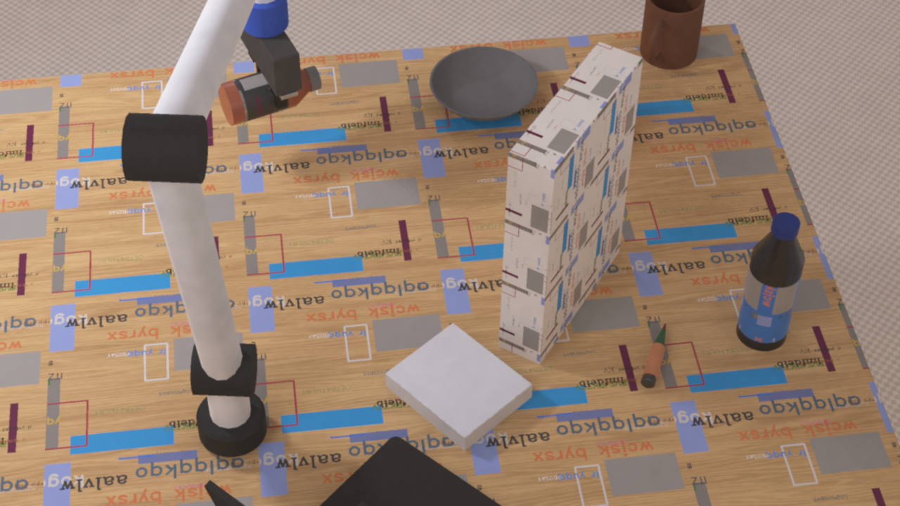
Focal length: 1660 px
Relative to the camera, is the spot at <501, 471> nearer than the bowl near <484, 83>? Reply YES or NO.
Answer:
YES.
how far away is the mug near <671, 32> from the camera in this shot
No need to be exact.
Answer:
2.2 meters.
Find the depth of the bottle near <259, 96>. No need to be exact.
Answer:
2.0 meters.
